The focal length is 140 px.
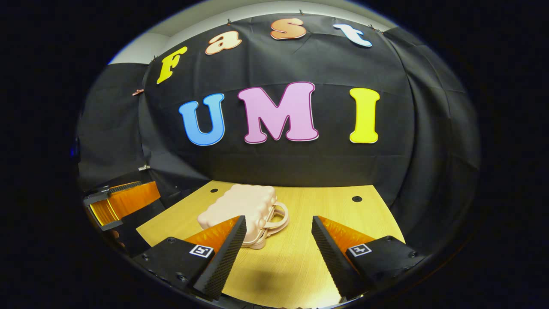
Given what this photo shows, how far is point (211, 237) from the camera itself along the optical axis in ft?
0.291

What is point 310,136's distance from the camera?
2.037 feet

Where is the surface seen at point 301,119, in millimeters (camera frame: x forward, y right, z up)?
(596, 118, 197)

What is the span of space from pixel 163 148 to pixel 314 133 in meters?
0.991

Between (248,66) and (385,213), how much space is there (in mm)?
1018

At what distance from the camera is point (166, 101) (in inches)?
23.36

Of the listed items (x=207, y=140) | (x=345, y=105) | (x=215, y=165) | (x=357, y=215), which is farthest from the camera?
(x=215, y=165)

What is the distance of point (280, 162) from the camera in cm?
71.8

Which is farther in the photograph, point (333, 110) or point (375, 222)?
point (333, 110)

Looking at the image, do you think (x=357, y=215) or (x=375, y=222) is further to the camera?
(x=357, y=215)

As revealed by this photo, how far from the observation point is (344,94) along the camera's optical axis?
51.6 centimetres

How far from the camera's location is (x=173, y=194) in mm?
819

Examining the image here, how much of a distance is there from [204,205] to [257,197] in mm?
388

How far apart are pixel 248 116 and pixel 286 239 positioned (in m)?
0.623

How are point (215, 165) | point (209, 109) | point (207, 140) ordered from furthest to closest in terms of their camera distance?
point (215, 165), point (207, 140), point (209, 109)

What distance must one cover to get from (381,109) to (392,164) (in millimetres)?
363

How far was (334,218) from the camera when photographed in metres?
0.493

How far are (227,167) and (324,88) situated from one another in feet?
2.364

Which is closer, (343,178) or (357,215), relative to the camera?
(357,215)

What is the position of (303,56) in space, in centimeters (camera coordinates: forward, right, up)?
(47.9, 13.5, 55.3)

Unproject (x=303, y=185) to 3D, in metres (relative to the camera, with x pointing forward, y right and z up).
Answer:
(0.767, 0.162, -0.180)

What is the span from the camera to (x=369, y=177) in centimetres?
65.2

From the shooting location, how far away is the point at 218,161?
0.786 metres
